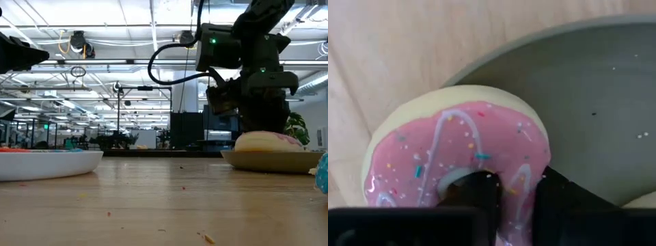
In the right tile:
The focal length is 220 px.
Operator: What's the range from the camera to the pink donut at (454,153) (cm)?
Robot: The depth is 8.0 cm.
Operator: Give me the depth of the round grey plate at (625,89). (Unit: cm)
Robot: It's 9.5 cm away.
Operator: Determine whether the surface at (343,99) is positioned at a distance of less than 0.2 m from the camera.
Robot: yes
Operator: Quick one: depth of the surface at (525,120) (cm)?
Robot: Depth: 8.0 cm.
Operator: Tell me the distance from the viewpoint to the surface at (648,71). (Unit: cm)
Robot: About 9.1 cm from the camera.
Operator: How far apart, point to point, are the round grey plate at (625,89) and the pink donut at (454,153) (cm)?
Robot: Around 7.7 cm, point to point.
